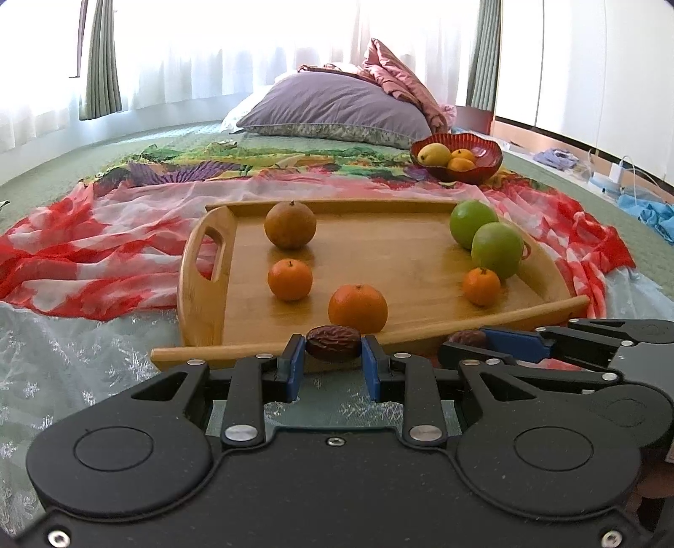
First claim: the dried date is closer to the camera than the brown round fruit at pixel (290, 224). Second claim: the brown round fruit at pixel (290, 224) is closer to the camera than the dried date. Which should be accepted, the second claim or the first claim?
the first claim

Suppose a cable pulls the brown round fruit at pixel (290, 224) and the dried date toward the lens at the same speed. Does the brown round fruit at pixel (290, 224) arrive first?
no

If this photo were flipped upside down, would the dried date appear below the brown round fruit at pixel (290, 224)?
no

